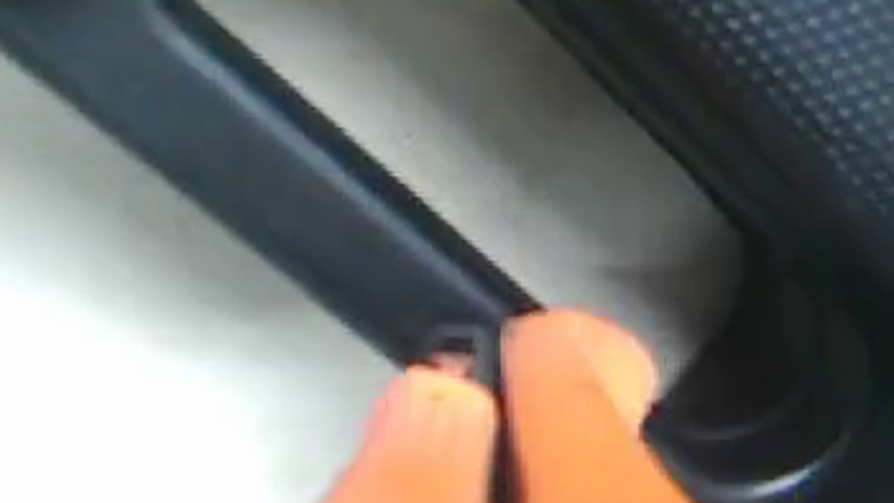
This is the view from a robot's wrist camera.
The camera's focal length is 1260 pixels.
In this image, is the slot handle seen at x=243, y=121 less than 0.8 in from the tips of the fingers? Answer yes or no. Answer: No.
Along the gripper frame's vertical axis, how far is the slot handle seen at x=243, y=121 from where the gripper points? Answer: Up 1.1 in.
